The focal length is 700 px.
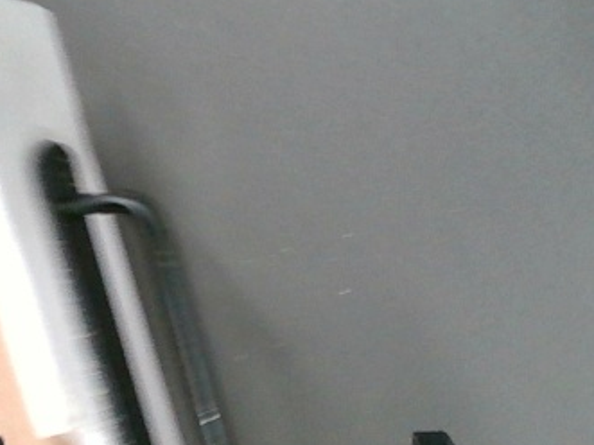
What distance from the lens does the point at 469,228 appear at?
38.3 cm

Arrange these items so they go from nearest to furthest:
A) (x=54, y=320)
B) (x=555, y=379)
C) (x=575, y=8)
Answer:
(x=54, y=320)
(x=575, y=8)
(x=555, y=379)

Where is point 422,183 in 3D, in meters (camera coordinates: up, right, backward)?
(0.021, 0.067, -0.381)

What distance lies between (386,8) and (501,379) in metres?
0.214

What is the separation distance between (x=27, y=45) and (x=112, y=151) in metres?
0.160

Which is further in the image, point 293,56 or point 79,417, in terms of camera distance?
point 293,56

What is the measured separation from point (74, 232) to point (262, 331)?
189mm

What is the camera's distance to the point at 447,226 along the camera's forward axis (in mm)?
384

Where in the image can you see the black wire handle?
(201,399)

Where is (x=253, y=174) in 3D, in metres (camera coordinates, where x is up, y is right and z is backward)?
(0.027, -0.025, -0.390)

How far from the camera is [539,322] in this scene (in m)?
0.388

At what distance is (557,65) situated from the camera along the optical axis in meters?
0.362

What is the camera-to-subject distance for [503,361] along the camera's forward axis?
0.395 metres

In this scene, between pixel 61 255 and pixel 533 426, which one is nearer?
pixel 61 255

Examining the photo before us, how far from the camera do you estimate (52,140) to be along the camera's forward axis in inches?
9.39

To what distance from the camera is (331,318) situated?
1.316 ft

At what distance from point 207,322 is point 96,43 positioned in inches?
6.78

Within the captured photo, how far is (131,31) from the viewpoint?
38.2cm
